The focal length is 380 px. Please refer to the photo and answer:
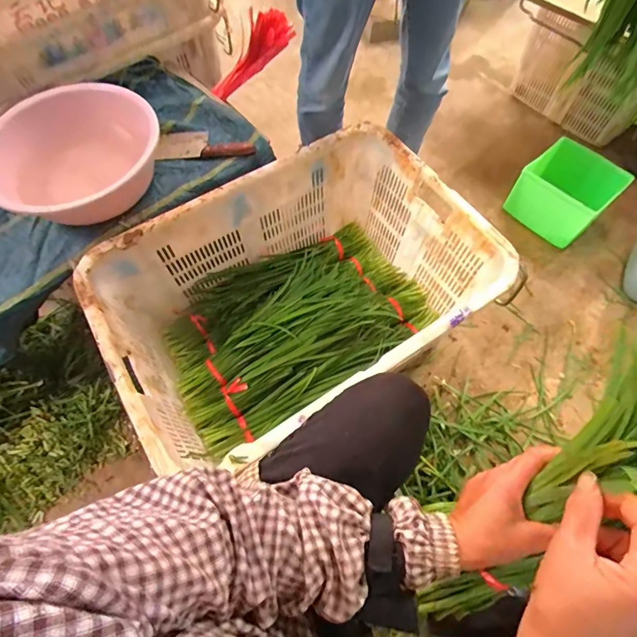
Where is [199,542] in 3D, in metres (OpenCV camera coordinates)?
(-0.090, 0.170, 0.291)

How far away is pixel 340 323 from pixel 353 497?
45.7 centimetres

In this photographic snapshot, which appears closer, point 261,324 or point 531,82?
point 261,324

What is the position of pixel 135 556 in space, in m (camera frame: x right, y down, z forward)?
(-0.116, 0.151, 0.242)

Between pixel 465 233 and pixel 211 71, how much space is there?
92.5cm

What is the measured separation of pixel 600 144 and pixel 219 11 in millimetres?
1204

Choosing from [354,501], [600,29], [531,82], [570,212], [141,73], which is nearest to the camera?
[354,501]

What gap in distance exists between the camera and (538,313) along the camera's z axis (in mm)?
1027

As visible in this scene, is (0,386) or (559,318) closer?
(0,386)

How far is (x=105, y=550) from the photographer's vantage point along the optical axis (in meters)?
0.230

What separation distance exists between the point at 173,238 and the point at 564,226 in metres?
1.016

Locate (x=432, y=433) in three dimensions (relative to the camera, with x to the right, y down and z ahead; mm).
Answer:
(262, 265, 880)

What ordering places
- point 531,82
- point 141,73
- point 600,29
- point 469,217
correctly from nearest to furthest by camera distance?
point 600,29 → point 469,217 → point 141,73 → point 531,82

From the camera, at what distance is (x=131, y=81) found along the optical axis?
36.56 inches

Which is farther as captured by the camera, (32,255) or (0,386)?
(0,386)

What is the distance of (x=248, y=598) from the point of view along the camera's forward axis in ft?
1.010

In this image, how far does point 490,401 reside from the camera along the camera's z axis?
91.6 cm

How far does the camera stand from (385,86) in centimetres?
145.7

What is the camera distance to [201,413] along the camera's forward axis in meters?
0.741

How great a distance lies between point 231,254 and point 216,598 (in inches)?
28.06

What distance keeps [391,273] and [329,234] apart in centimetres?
19.8

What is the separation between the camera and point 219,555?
295 mm

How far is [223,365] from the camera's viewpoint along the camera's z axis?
789 millimetres
